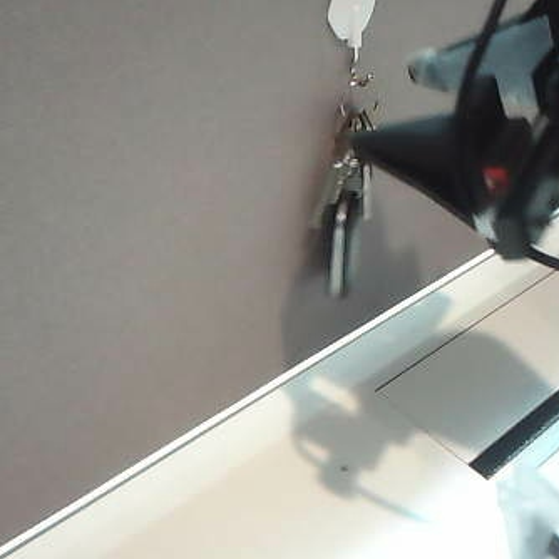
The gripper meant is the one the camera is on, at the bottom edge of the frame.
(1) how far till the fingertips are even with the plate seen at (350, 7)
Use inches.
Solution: 12.7 inches more.
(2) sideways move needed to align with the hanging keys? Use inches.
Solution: It's 1.3 inches to the right.
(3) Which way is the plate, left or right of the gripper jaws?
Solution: Looks like right.
